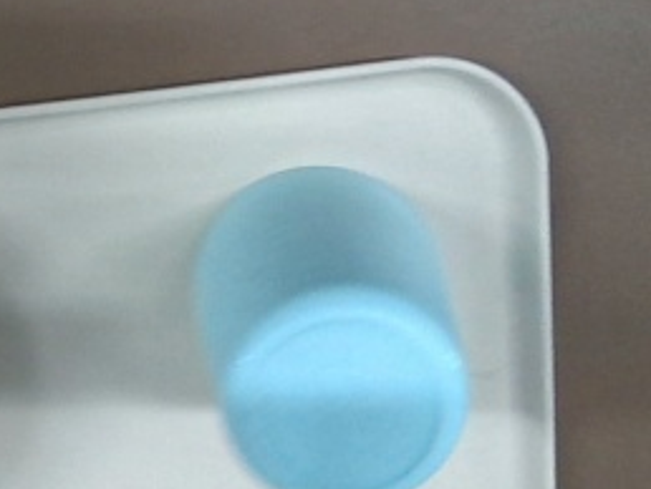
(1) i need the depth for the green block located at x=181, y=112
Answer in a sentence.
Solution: No green block in view, so I can't say.
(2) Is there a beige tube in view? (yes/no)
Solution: no
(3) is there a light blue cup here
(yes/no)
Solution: yes
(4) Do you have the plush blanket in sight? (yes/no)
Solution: no
